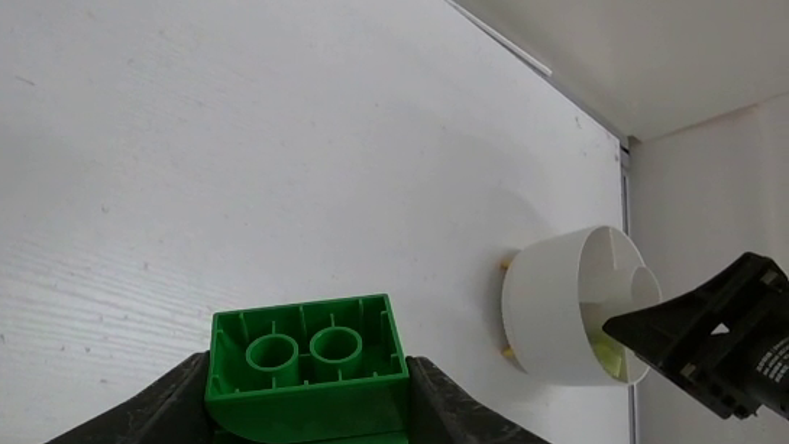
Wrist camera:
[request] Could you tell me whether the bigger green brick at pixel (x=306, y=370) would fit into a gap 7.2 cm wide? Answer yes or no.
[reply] Yes
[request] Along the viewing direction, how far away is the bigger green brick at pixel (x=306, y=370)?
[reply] About 14.6 cm
